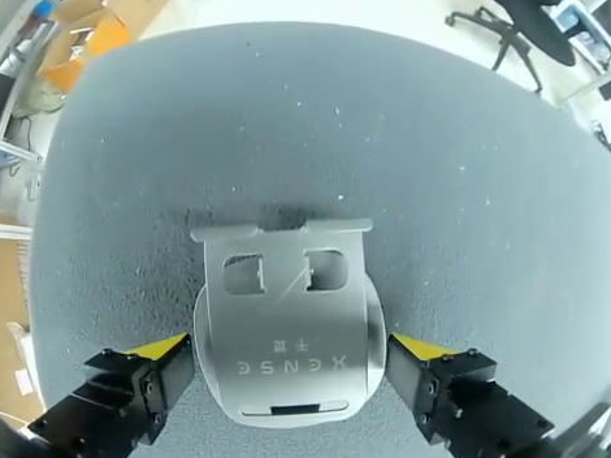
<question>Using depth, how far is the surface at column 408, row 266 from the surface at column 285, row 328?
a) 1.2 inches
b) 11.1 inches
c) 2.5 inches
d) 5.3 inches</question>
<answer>c) 2.5 inches</answer>
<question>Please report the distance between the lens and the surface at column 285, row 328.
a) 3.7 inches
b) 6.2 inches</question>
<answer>a) 3.7 inches</answer>
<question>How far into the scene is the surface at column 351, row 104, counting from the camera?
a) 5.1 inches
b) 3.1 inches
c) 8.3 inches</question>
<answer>a) 5.1 inches</answer>
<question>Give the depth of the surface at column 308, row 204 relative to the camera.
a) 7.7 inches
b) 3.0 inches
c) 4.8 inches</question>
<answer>c) 4.8 inches</answer>
